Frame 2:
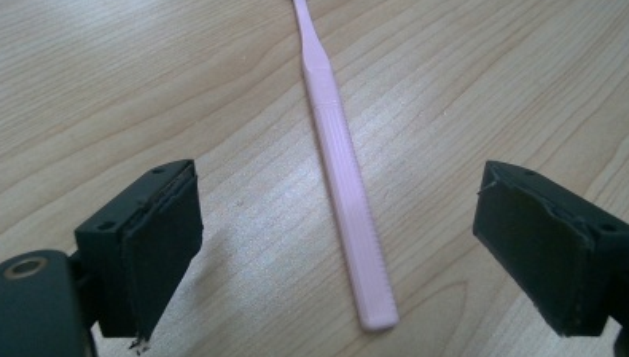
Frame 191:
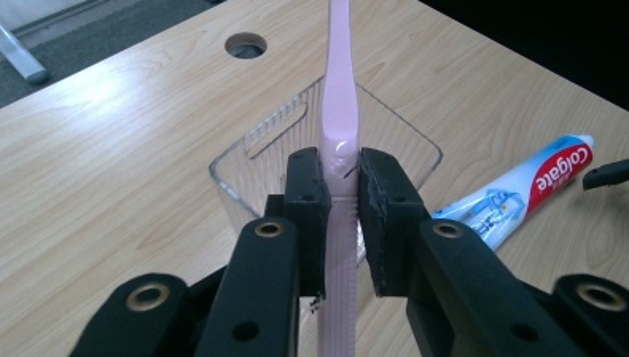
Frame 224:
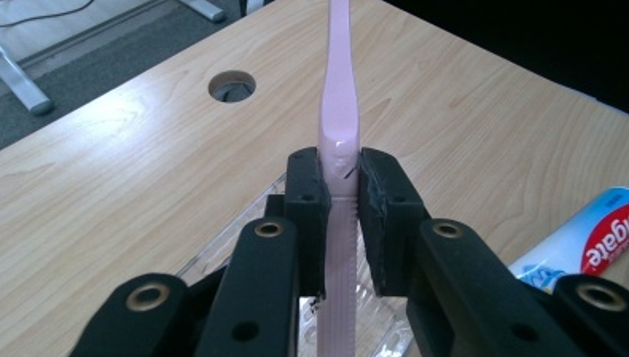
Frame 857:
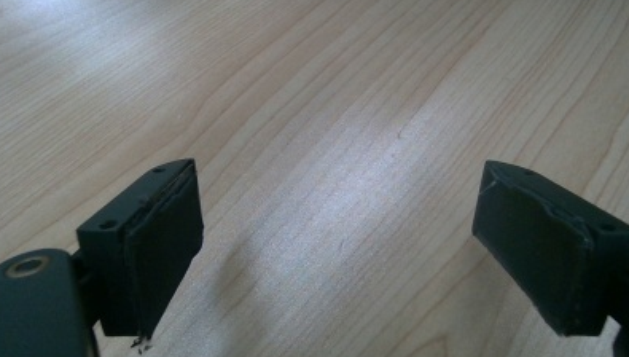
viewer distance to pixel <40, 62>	0.168 meters.
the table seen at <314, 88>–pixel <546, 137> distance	0.096 meters.
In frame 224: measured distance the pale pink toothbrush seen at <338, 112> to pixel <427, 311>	0.055 meters.
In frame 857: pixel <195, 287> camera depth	0.116 meters.
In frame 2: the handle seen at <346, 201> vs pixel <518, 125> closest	The handle seen at <346, 201>.
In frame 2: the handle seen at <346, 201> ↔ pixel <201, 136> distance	0.063 meters.
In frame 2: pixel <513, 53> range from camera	0.175 meters.
